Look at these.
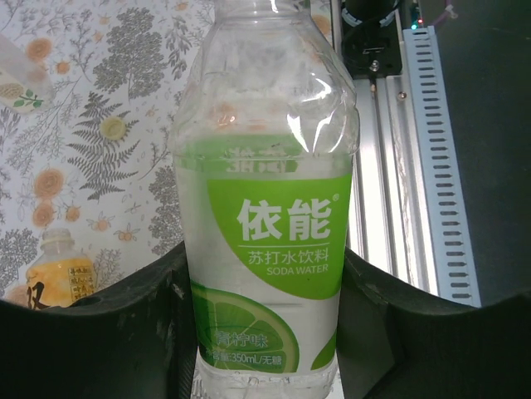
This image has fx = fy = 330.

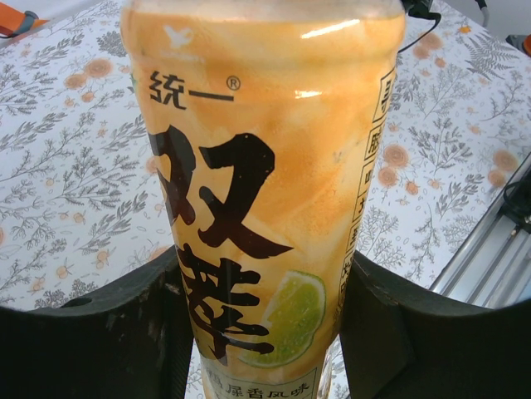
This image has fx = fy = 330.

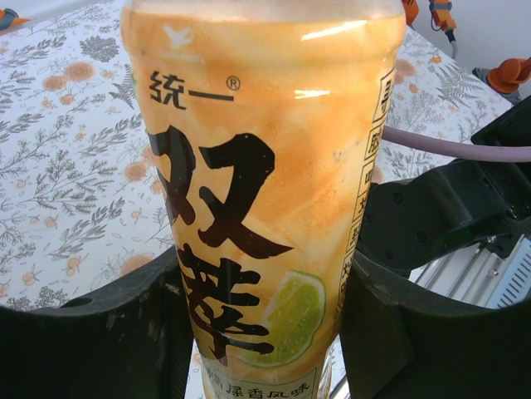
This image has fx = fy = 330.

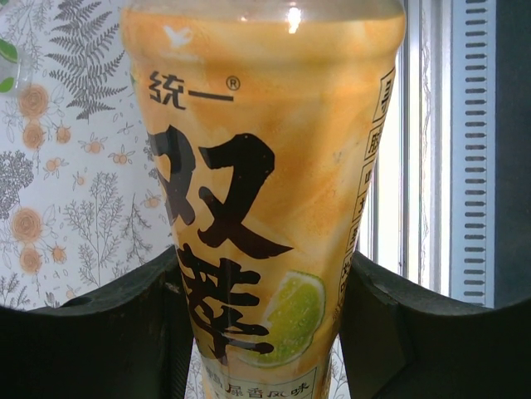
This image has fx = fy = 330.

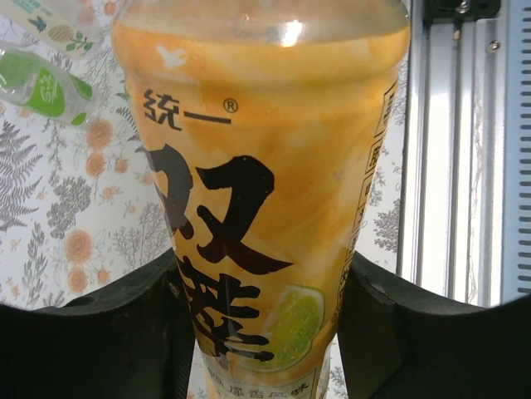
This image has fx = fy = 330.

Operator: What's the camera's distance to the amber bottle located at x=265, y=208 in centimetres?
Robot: 6.6cm
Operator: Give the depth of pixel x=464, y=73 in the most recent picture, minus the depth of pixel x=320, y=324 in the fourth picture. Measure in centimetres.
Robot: 23.9cm
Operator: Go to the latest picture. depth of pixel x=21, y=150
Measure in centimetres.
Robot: 44.8cm
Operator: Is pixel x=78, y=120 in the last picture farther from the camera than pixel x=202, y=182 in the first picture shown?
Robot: Yes
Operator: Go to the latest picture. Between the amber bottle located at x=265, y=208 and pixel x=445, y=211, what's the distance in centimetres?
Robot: 31.2cm
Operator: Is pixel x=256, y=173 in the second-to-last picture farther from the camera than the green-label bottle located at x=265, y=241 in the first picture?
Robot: No
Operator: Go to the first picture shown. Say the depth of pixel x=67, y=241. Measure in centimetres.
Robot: 36.6cm
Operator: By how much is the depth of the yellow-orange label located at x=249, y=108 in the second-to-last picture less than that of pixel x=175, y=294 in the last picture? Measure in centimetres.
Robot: 4.3cm
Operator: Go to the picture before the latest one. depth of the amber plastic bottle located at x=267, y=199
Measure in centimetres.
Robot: 6.3cm
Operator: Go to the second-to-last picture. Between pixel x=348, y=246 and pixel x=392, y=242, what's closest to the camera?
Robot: Pixel x=348, y=246
